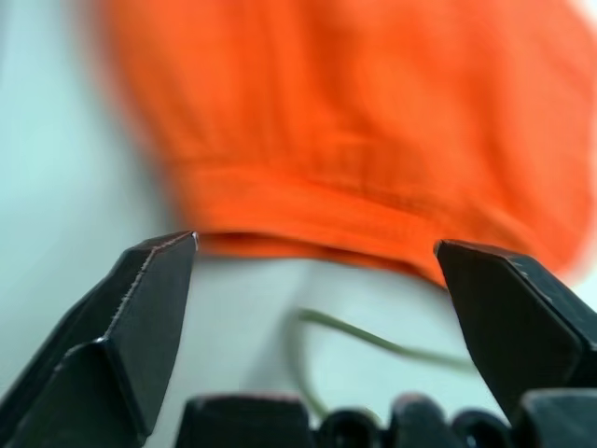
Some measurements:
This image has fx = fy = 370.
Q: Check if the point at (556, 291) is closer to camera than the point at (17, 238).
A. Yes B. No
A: A
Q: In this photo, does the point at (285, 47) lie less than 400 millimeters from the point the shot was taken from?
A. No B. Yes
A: B
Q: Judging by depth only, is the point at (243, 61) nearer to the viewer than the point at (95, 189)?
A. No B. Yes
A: A
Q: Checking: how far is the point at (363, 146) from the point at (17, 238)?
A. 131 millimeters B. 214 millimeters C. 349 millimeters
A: A
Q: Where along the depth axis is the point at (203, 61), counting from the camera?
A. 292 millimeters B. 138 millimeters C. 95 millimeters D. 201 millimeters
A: B
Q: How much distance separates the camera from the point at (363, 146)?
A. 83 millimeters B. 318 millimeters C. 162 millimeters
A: C
